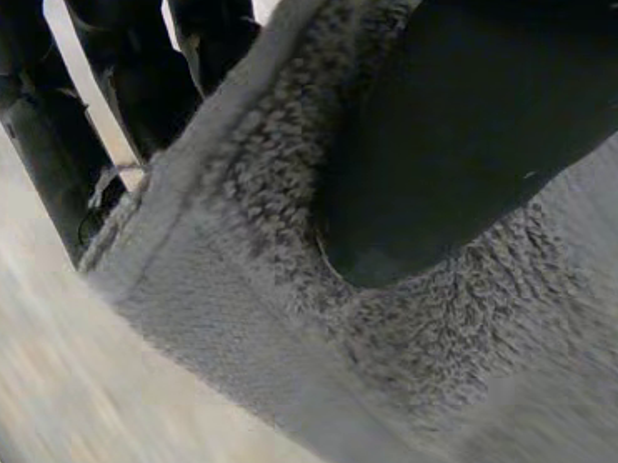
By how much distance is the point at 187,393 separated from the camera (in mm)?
556

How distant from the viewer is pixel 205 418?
0.55 m

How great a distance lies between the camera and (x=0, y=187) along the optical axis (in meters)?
0.62

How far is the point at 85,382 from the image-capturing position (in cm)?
57.1

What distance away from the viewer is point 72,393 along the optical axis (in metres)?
0.57

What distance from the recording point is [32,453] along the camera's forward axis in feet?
1.85

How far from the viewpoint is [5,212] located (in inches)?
24.18

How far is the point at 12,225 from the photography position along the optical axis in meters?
0.61
